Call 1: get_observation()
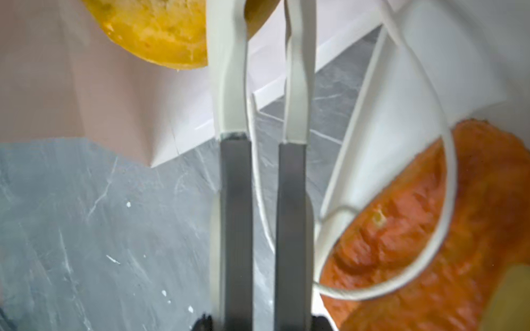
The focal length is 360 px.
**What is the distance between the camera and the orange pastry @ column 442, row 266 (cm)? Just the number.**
13.3

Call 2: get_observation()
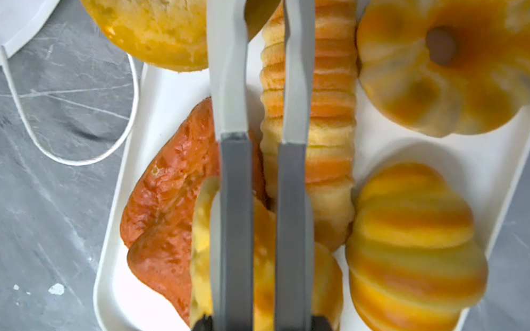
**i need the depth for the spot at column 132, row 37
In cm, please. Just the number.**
13.0

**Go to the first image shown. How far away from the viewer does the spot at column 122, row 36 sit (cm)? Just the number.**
12.9

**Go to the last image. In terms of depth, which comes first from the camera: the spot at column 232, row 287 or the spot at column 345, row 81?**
spot at column 232, row 287

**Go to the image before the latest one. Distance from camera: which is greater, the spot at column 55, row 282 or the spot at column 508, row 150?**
spot at column 55, row 282

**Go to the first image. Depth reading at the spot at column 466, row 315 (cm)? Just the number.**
12.4

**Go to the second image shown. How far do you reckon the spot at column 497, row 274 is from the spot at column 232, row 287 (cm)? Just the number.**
20.1

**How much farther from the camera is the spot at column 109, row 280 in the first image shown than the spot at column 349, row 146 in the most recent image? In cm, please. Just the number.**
11.6

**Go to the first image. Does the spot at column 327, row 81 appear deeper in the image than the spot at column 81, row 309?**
Nope.

